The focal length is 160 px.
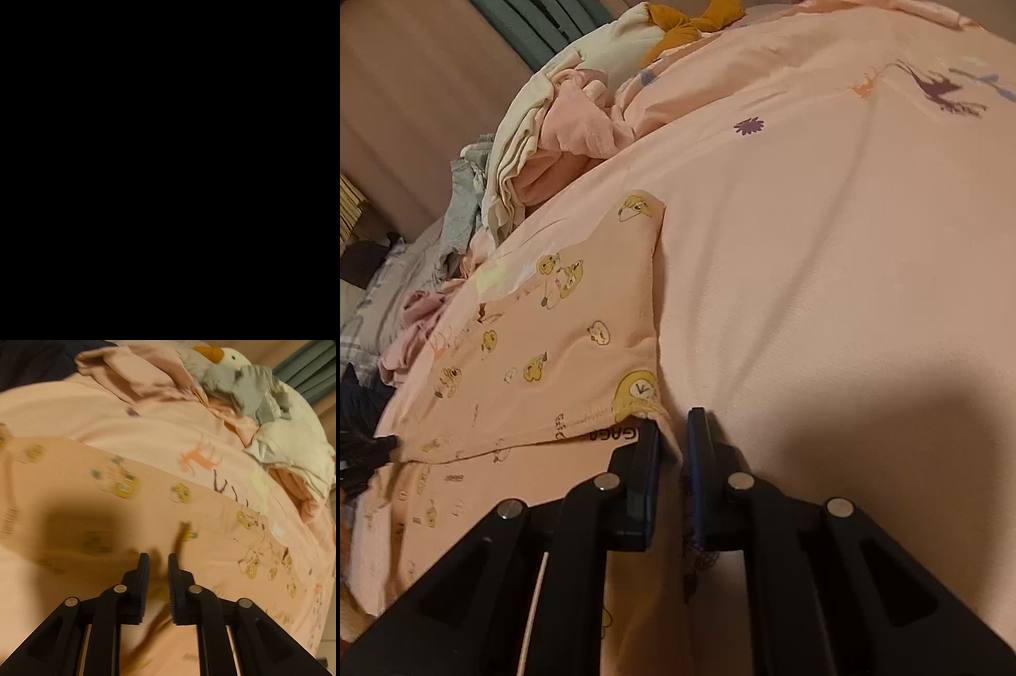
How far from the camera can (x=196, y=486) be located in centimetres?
20.8

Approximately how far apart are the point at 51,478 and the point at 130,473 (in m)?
0.083

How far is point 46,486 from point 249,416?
41.1cm

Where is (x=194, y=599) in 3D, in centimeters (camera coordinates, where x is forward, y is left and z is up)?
(7.1, -1.3, -4.5)

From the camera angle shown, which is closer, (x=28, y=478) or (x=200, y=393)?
(x=28, y=478)

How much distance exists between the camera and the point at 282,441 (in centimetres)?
28.9

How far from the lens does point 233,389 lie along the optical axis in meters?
0.269

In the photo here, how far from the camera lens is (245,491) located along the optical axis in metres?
0.258

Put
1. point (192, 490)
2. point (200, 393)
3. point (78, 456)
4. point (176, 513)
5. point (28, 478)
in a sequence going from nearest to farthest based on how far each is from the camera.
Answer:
point (28, 478) → point (78, 456) → point (176, 513) → point (192, 490) → point (200, 393)

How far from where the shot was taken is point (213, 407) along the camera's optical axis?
32.1 centimetres

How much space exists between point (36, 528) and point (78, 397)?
18.6cm

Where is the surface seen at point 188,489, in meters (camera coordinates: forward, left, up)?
(0.200, -0.026, 0.023)

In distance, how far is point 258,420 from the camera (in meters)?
0.323

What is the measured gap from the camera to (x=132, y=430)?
7.21 inches

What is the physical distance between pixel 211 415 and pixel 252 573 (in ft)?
1.058

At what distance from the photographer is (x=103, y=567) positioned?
12.3 cm

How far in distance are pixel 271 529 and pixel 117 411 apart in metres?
0.327

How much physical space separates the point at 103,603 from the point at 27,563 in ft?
0.300

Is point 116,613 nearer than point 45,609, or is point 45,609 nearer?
point 116,613

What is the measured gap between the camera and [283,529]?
29.1 cm

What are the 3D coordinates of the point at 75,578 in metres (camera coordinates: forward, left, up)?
(0.109, 0.075, -0.057)

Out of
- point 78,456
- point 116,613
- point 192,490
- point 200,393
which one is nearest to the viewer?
point 116,613

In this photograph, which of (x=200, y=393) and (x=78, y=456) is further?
(x=200, y=393)
